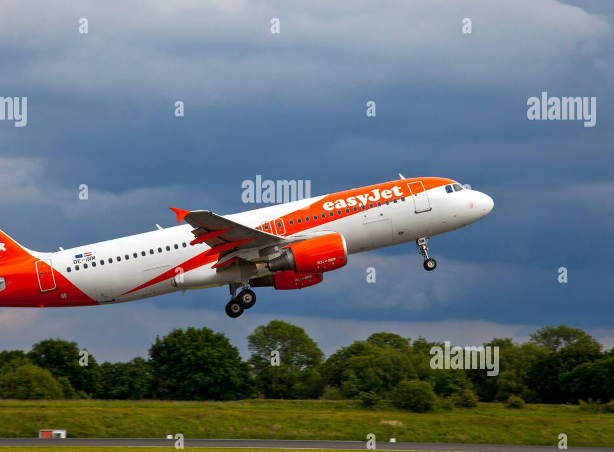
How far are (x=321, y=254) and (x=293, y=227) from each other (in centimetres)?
286

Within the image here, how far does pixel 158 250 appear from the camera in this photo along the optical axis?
54.7m

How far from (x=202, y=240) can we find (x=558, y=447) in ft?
86.2

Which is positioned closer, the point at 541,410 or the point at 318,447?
the point at 318,447

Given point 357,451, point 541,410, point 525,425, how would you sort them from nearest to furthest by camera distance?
point 357,451 → point 525,425 → point 541,410

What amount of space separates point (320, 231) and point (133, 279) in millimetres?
11052

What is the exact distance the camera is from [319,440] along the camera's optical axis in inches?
2313

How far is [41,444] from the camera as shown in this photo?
2087 inches

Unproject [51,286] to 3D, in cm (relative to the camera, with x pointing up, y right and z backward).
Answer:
(-346, -1457, -5407)

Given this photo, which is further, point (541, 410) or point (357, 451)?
point (541, 410)

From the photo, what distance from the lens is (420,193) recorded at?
5646 cm

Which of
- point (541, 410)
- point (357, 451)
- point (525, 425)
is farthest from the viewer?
point (541, 410)

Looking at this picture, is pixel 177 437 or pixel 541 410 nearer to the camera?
pixel 177 437

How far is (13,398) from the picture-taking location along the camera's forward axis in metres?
78.4

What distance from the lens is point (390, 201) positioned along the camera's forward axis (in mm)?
55776

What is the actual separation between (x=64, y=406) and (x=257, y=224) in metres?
23.5

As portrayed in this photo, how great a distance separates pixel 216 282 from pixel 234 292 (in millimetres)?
1589

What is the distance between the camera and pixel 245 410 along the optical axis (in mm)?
67441

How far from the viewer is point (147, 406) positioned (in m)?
68.4

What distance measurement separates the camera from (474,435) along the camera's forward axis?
6193cm

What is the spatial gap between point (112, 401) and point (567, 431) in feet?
115

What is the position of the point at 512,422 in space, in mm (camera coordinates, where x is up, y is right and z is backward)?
(-13438, 13994, -65789)

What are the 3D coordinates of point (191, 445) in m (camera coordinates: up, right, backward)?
(-12.44, -6.51, -53.96)
